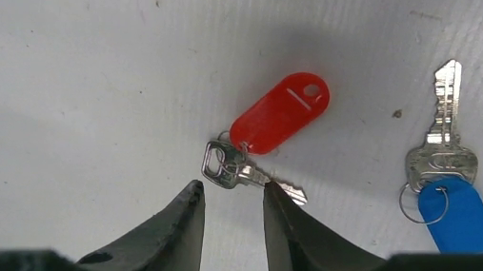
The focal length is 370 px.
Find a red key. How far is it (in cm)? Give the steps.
Pixel: (298, 100)
Endpoints: (235, 146), (323, 81)
Apparent size = √((323 − 235)² + (146 − 81)²) = 109 px
True size ≈ 4.9 cm
Depth = focal length × true size ÷ apparent size = 370 × 4.9 ÷ 109 = 16.6 cm
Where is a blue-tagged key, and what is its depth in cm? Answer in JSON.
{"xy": [440, 167], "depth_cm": 14.4}
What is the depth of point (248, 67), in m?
0.159
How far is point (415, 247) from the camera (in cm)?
16.1
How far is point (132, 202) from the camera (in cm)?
21.3
